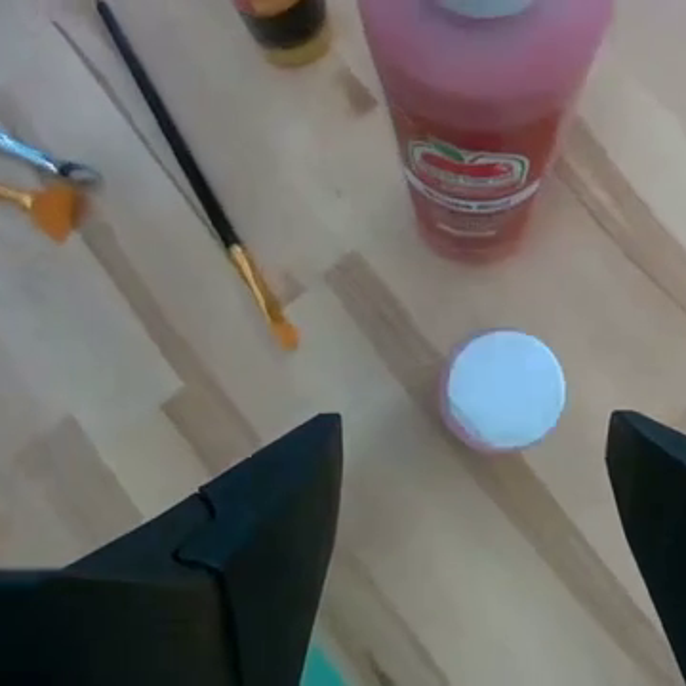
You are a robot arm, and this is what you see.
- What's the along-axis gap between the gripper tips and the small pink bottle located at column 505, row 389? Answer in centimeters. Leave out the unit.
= 3
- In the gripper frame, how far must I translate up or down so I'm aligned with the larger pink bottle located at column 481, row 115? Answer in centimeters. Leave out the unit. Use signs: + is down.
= -5
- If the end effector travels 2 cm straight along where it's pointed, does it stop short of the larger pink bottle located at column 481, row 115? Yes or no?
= yes
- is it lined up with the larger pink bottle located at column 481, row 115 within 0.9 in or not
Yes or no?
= no
